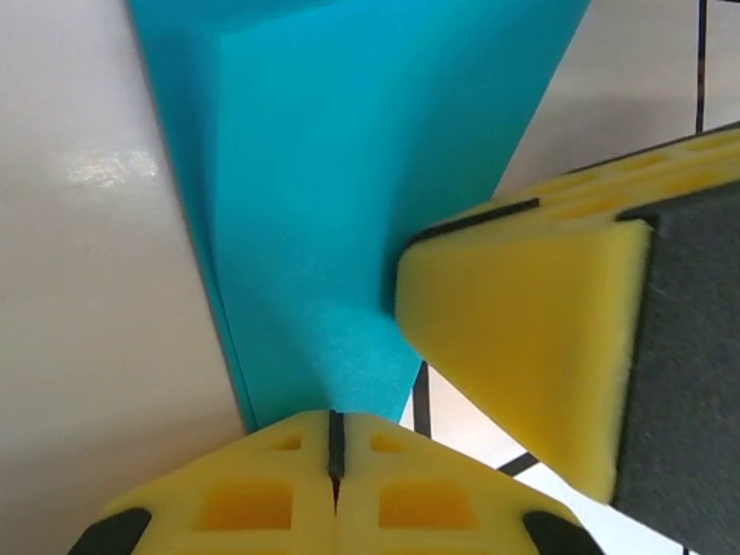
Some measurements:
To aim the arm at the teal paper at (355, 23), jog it 0.1 in right and 2.3 in up.
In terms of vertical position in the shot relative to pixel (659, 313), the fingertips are further down.
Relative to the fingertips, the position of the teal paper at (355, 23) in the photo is higher.
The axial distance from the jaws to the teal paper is 0.9 in.
